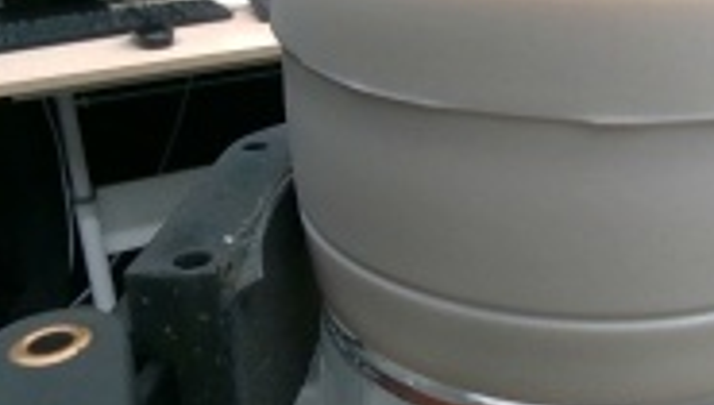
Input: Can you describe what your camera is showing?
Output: A large smooth grey cylindrical object fills the right side, with a dark part with holes beside it and a light-topped desk holding a keyboard in the background.
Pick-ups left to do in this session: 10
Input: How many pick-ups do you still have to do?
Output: 10 pick-ups
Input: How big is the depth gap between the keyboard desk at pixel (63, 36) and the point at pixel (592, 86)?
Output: 1.33 metres
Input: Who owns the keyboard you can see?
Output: I can't tell from the photo.
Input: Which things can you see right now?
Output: Grey cylinder, dark bracket, desk, keyboard, mouse
